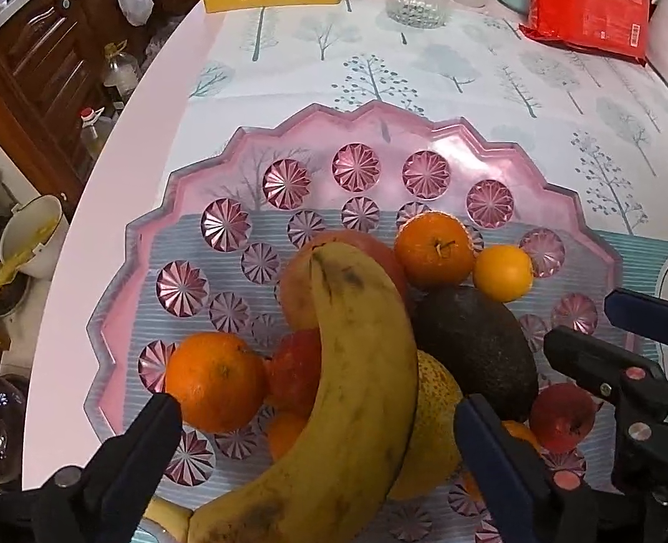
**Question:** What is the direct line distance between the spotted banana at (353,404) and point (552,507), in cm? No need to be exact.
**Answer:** I'd say 6 cm.

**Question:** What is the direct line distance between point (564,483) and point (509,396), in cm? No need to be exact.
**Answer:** I'd say 10 cm.

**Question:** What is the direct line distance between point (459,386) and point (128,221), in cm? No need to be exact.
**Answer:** I'd say 25 cm.

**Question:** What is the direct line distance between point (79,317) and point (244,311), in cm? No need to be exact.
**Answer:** I'd say 13 cm.

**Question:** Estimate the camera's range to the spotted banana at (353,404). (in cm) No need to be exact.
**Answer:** Roughly 11 cm.

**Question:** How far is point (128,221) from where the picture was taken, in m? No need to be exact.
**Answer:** It's 0.26 m away.

